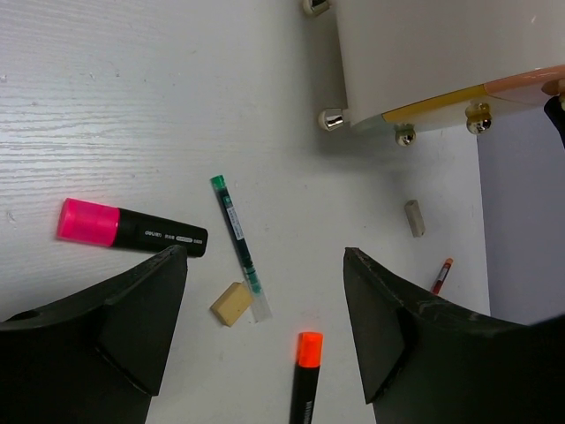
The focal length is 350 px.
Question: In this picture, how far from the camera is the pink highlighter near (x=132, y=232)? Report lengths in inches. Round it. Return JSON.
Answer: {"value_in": 9}

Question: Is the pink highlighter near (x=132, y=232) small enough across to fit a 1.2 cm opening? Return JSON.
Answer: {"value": false}

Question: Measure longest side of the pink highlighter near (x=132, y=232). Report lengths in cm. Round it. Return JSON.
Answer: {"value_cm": 10}

